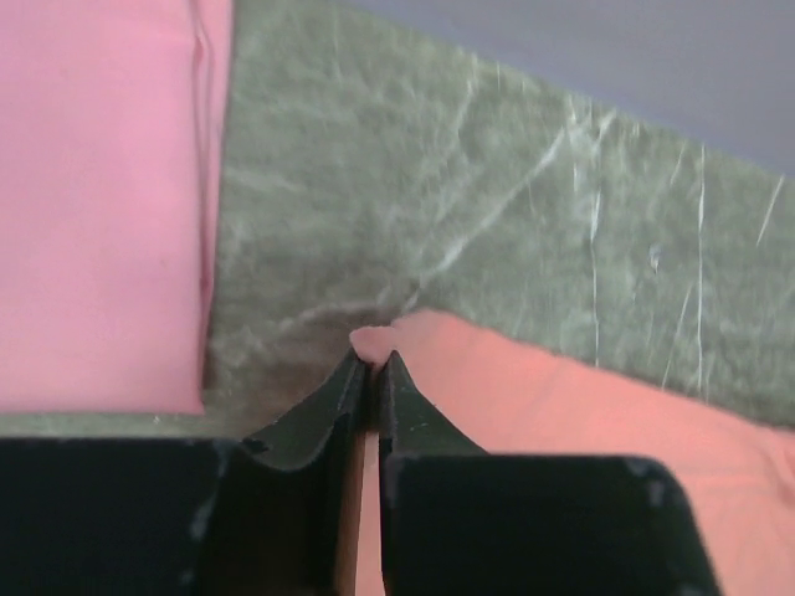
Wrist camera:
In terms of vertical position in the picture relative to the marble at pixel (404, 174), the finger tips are further down.
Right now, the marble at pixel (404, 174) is 6 in from the gripper tips.
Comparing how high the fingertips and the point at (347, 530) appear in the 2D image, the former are higher.
